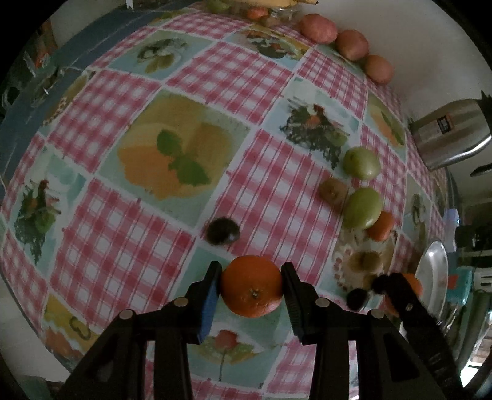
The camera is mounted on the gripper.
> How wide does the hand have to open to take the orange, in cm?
I'd say 3.4 cm.
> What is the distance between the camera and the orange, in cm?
The camera is 9.5 cm from the orange.
